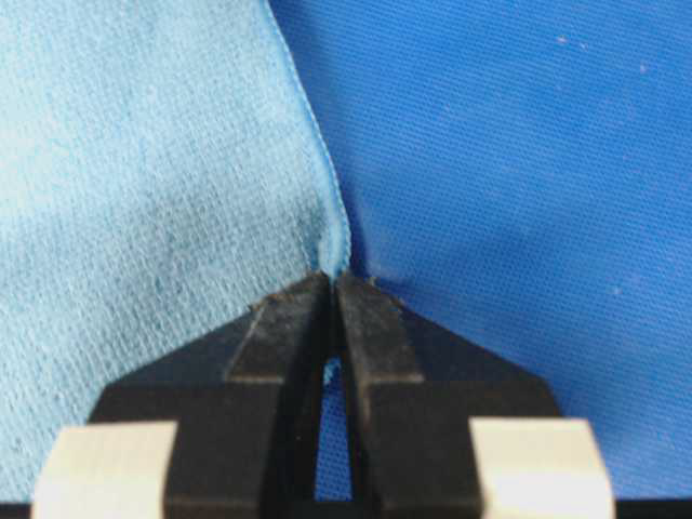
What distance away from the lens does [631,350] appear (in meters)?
0.156

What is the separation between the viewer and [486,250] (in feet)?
0.520

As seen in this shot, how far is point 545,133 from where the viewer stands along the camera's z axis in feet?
0.531

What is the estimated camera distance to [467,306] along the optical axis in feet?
0.514

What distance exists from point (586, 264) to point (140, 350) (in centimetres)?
10.4

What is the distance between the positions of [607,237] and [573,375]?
0.032 meters

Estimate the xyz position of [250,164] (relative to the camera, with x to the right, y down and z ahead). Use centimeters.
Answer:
(-2.2, -2.5, 16.8)

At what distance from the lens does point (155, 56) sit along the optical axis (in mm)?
162

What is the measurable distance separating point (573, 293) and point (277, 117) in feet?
0.266

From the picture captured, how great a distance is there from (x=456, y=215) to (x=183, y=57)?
7.6cm

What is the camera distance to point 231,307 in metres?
0.164

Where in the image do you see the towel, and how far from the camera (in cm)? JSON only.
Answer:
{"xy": [141, 215], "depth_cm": 16.6}

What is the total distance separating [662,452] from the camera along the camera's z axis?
154 mm

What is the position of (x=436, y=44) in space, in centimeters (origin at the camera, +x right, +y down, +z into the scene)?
(2.2, -5.2, 16.4)

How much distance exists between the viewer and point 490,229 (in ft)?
0.522
